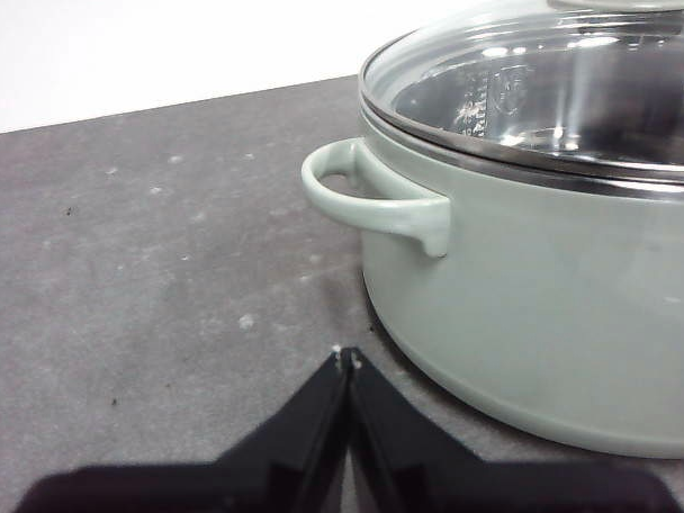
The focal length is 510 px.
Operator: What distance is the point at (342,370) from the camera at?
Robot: approx. 11.5 centimeters
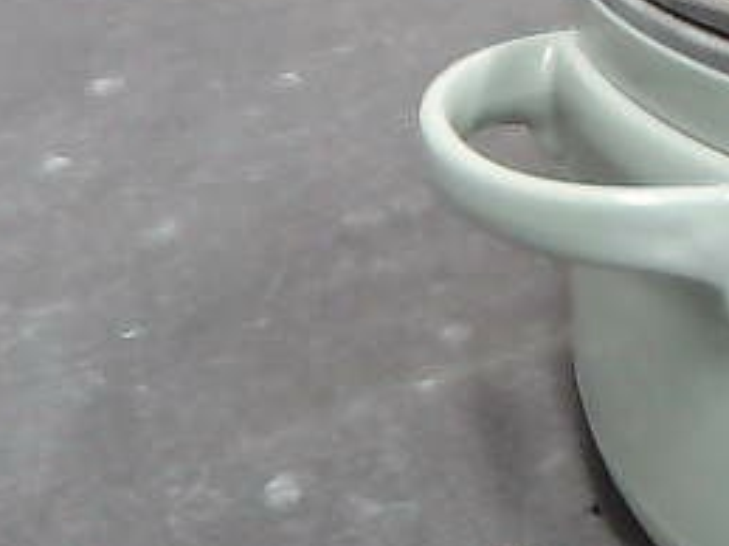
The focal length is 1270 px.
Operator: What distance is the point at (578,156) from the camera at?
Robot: approx. 22.6 centimeters
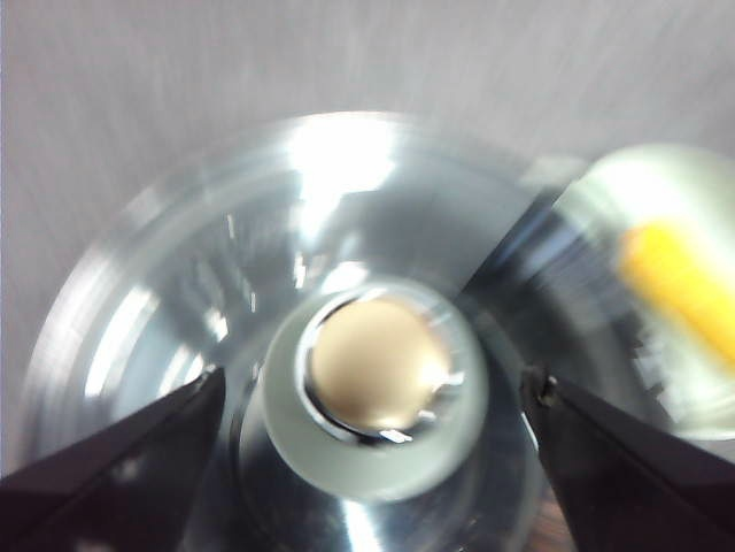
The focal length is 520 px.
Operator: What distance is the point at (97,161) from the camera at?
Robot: approx. 38.8 centimeters
